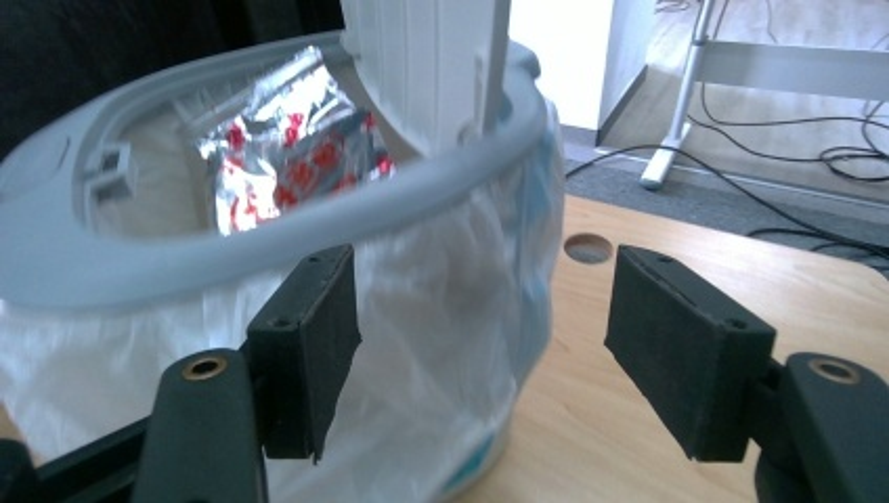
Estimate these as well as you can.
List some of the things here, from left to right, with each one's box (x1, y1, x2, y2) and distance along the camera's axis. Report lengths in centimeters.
white plastic bag: [0, 109, 564, 501], 15.4 cm
silver red snack wrapper: [197, 48, 394, 235], 23.9 cm
white metal stand: [639, 0, 889, 191], 146.4 cm
black cable: [688, 0, 889, 182], 162.4 cm

